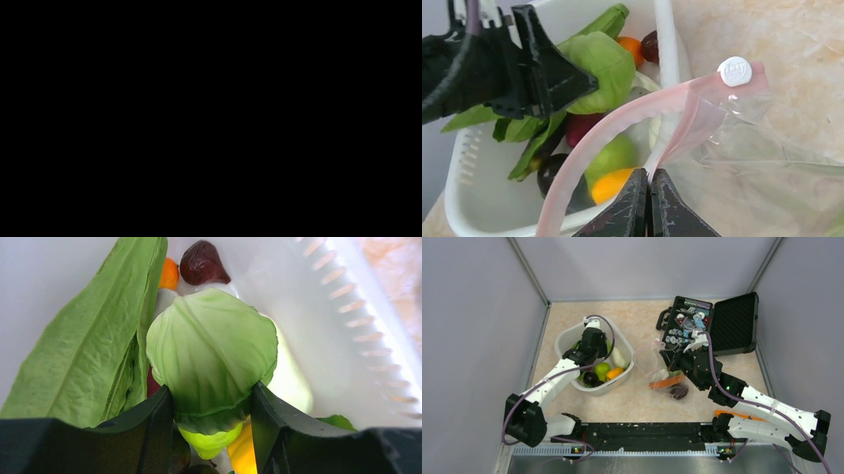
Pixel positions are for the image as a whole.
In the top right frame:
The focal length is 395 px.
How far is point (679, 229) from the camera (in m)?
0.090
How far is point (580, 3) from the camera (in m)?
0.549
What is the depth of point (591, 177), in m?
0.458
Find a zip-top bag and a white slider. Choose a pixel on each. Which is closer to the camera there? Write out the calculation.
Zip-top bag: at (785, 193), depth: about 37.6 cm
White slider: at (735, 71), depth: about 19.2 cm
Depths: 19.2 < 37.6
Closer to the camera: white slider
